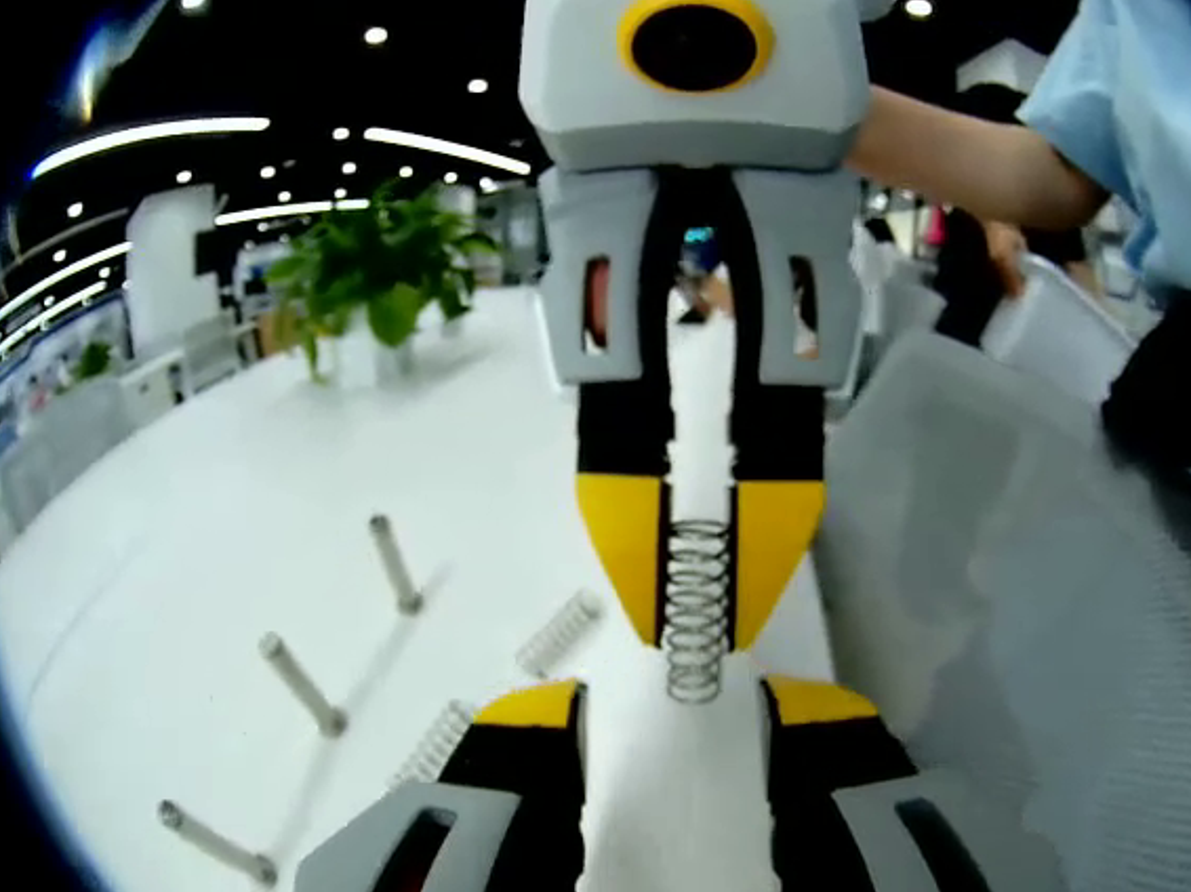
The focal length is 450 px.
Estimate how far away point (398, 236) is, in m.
0.429
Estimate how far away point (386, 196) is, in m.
0.418
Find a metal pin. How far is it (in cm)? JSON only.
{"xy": [320, 710], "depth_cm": 12.6}
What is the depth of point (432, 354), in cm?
68.7
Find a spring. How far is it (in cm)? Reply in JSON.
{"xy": [699, 541], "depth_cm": 11.3}
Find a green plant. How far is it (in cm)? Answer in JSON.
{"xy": [381, 261], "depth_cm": 43.1}
